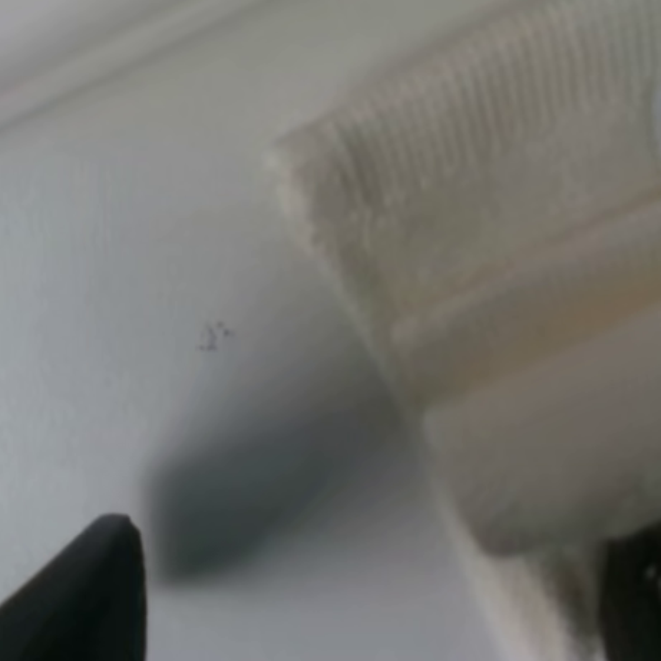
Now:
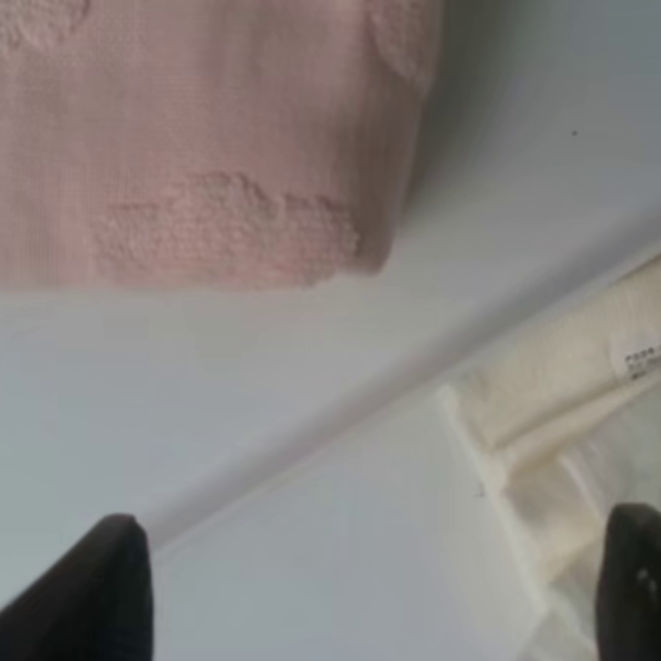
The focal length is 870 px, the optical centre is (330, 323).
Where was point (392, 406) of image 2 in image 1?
[34, 125]
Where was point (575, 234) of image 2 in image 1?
out of view
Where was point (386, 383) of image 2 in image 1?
[20, 69]
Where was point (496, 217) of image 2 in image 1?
out of view
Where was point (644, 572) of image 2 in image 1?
on the gripper
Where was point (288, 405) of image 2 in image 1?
out of view
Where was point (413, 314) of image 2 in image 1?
out of view
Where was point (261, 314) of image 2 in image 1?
out of view
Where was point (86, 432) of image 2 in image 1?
out of view
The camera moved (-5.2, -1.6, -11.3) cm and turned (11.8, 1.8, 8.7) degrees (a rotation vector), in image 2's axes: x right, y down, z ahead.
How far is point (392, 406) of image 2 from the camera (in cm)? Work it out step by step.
In image 1: (34, 125)
Lens distortion: small
Without the rotation = (34, 125) rotated by (-11.8, -1.8, -8.7) degrees = (-4, 354)
Shift in x = -4 - 392 = -396 px
Pixels from centre = -4 - 330 = -334 px
Depth = (focal length · move right - pixels from centre · move ahead) / shift = (870 · (-5.2) - (-334) · (-11.3)) / (-396) = (-4524 - 3774.2) / (-396) = -8298.2 / (-396) = 21.0 cm
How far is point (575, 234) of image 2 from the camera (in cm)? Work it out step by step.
In image 1: out of view, so can't triangulate
Estimated depth ≈ 20.4 cm
